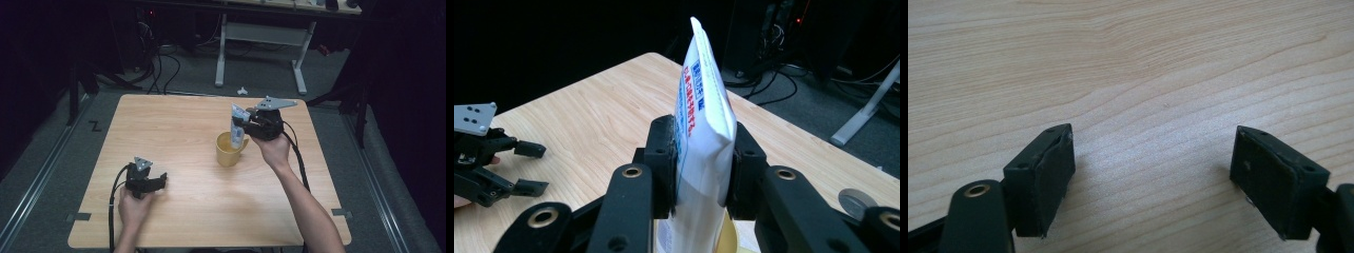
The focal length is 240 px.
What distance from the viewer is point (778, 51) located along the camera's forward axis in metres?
1.701

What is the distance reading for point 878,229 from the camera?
0.180 ft

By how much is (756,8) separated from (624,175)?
1.455m

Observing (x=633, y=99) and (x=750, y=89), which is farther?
(x=750, y=89)

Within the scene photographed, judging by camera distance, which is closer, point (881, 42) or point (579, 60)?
point (579, 60)

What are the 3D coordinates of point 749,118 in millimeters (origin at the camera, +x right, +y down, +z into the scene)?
(137, -14, 448)

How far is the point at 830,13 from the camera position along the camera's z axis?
1350mm

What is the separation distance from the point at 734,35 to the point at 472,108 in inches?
53.69

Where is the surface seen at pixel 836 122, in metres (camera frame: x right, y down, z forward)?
(0.925, -0.019, 1.369)

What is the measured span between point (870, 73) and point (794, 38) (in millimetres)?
536

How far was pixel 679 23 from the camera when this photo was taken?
4.767 ft

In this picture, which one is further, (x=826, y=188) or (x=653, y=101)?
(x=653, y=101)

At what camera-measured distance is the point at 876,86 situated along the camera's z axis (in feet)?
4.998

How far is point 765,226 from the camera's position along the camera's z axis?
73 millimetres

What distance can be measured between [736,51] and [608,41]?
78.5cm

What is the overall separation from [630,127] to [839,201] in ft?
1.123

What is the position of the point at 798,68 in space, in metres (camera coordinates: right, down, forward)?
(0.925, -0.440, 1.803)

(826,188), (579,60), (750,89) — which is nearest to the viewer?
(826,188)

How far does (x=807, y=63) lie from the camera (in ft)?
5.667

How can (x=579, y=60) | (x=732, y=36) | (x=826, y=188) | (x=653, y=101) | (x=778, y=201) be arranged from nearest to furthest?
(x=778, y=201) < (x=826, y=188) < (x=653, y=101) < (x=579, y=60) < (x=732, y=36)

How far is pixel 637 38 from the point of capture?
123.2cm

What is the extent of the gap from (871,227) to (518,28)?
3.202 feet

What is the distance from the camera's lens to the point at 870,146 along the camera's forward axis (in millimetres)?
1243
